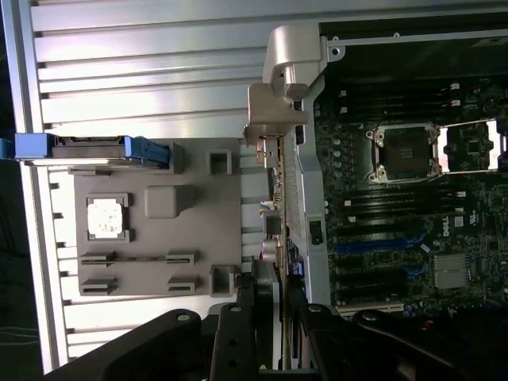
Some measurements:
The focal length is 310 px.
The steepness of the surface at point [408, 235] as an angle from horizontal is 2°.
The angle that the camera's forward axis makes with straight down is 2°.
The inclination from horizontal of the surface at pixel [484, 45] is 89°.
